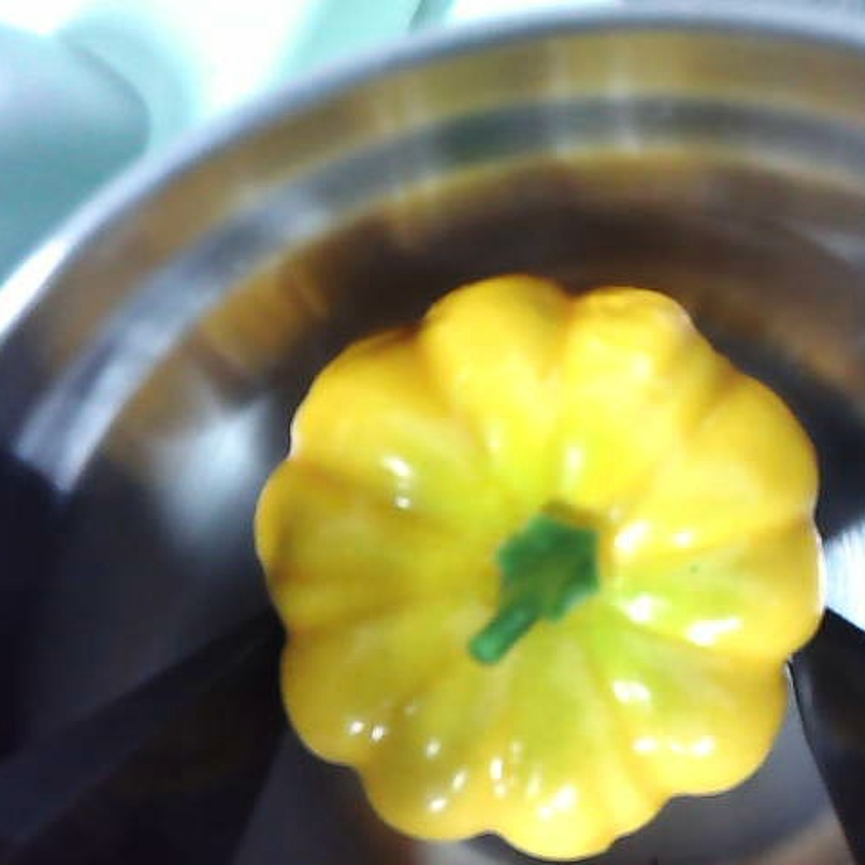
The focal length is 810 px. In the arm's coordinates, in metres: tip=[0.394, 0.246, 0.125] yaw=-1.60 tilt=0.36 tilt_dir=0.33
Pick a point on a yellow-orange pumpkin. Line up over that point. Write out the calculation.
Yellow-orange pumpkin: pixel (546, 557)
Where the gripper would land: (548, 625)
Error right in the picture ≈ 0.002 m
Error up in the picture ≈ 0.014 m
Picture right, in the arm's axes = (cos(yaw), sin(yaw)) = (cos(-1.60), sin(-1.60)) = (-0.029, -1.000)
Picture up, in the arm's axes = (-sin(yaw), cos(yaw)) = (1.000, -0.029)
Move = error right × picture right + error up × picture up = 0.002 × (-0.029, -1.000) + 0.014 × (1.000, -0.029) = (0.014, -0.002) m
Goal = tip + move = (0.394, 0.246) + (0.014, -0.002) = (0.408, 0.244) m
Distance to move = √(0.014² + (-0.002)²) = 0.014 m
Lined up to begin with (within 0.02 m)? 0.014 < 0.02, so yes
